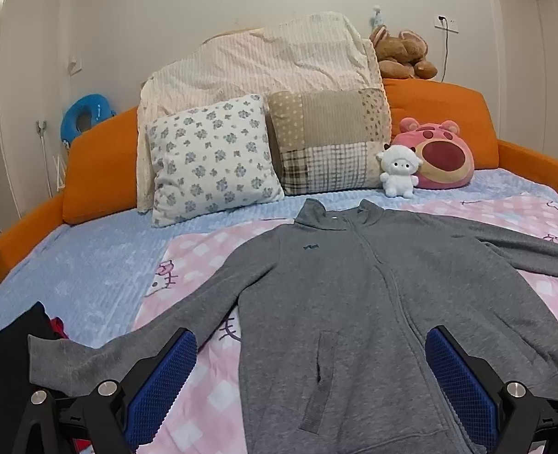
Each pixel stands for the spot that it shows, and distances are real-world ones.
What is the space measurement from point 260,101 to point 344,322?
2.646 feet

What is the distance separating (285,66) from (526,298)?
1.049 metres

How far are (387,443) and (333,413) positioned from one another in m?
0.064

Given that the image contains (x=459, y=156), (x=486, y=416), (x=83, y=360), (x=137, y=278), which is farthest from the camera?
(x=459, y=156)

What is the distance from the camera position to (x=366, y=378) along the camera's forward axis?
25.8cm

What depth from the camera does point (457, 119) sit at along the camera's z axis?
0.961 meters

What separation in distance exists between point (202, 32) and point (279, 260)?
3.633 feet

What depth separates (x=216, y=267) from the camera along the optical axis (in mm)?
584

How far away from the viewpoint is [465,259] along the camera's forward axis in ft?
1.342

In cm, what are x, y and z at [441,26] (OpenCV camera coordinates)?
(77.8, -104.4, 98.2)

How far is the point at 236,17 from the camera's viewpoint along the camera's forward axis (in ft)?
3.227

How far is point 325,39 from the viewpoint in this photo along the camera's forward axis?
0.935 meters

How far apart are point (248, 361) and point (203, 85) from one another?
975 millimetres

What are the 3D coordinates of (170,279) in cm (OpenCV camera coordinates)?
(-23.3, 10.9, 56.3)

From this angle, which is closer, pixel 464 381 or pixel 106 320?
pixel 464 381

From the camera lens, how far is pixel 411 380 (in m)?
0.245

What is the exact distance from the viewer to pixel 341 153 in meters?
0.891

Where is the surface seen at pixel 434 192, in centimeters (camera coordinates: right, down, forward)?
(52.7, -12.4, 85.6)

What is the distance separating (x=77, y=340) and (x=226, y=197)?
1.932ft

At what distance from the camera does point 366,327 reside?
33.1 centimetres

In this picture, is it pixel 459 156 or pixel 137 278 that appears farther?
pixel 459 156

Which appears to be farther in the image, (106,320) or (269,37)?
(269,37)

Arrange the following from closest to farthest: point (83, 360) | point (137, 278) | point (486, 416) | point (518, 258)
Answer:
point (486, 416), point (83, 360), point (518, 258), point (137, 278)
